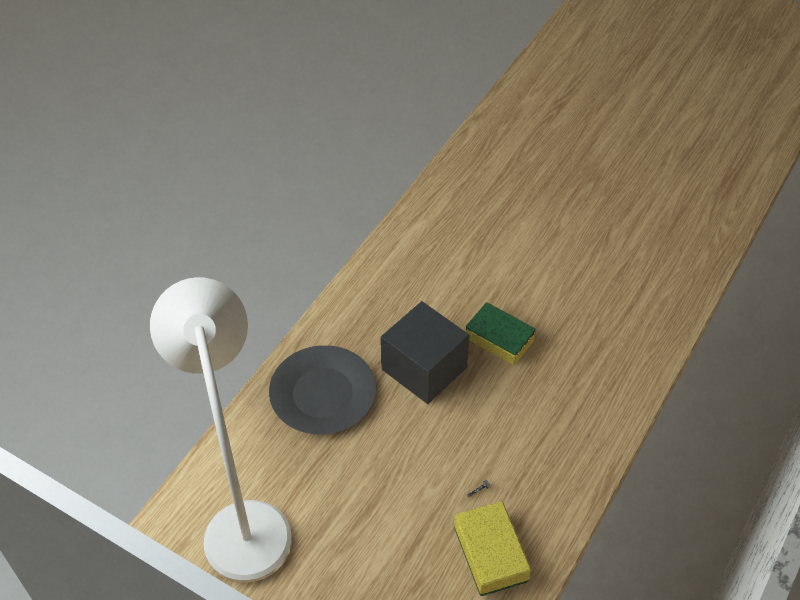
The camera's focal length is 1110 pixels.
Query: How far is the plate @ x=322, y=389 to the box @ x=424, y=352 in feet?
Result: Approximately 0.6 ft.
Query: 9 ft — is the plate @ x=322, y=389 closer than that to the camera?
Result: Yes.
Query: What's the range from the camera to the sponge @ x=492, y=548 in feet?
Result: Approximately 4.7 ft.
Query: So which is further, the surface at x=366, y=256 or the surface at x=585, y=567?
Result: The surface at x=585, y=567.
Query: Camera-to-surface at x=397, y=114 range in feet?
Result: Approximately 10.7 ft.
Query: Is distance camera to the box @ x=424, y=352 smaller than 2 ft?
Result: No.
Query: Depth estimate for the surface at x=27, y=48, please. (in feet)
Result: Approximately 11.3 ft.
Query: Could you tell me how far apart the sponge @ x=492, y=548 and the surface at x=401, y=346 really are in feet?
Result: Approximately 1.0 ft.
